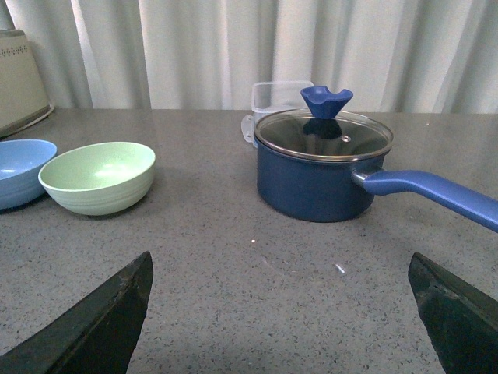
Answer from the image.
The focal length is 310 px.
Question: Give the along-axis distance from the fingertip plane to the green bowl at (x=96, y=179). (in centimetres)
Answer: 31.3

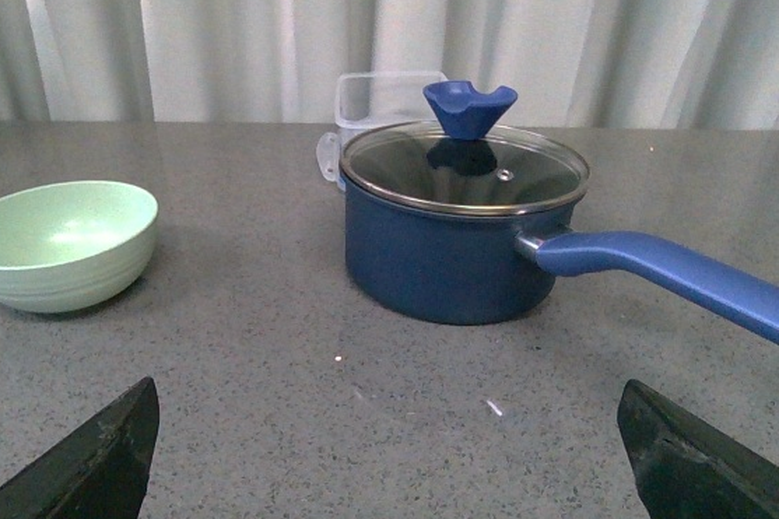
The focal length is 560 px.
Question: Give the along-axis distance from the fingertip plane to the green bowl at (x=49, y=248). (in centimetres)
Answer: 30.9

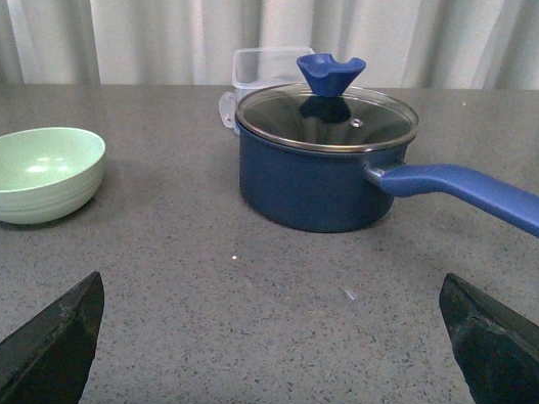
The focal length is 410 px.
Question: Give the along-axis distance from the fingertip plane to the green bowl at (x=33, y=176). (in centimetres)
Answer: 31.5

